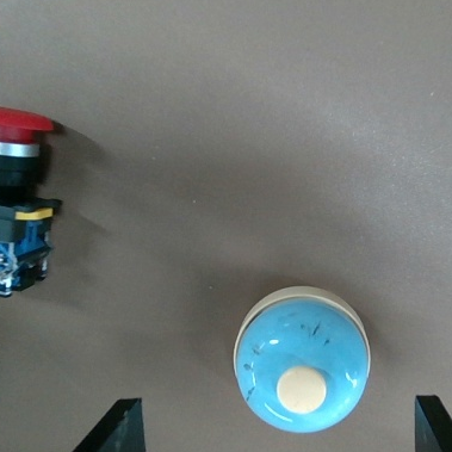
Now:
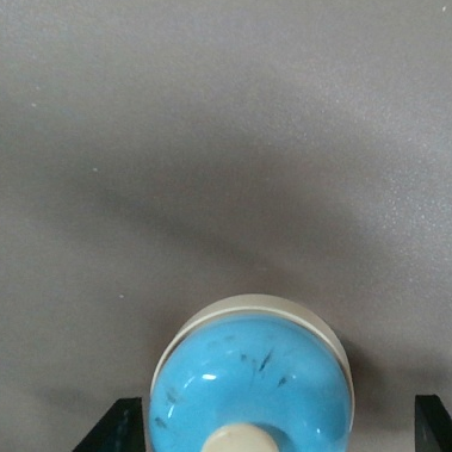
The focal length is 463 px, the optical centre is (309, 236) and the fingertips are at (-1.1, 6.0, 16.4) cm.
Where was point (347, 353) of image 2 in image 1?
[364, 326]
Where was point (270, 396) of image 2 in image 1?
[319, 351]
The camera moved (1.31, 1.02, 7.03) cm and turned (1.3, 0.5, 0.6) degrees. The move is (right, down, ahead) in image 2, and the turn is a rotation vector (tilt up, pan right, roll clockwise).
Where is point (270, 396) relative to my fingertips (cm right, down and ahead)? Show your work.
In image 1: (319, 351)
Lens distortion: small
Without the rotation = (319, 351) rotated by (-1.3, -0.5, -0.6) degrees = (316, 362)
Disparity in x = 316 - 270 = 46 px
Pixels from centre = 316 - 309 = 7 px
Depth = (focal length * move right - pixels from centre * move ahead) / disparity = (463 * 1.31 - 7 * 7.03) / 46 = (606.53 - 49.21) / 46 = 557.32 / 46 = 12.1 cm
Right of the camera = (x - centre x) * depth / focal length = (270 - 309) * 12.1 / 463 = -1.0 cm
Down from the camera = (y - centre y) * depth / focal length = (396 - 236) * 12.1 / 463 = 4.2 cm
From the fingertips = (right, down, depth) - fingertips = (-1.0, 4.2, 12.1) - (-1.1, 6.0, 16.4) = (0.1, -1.8, -4.3) cm
Is that point where the fingertips would close? no
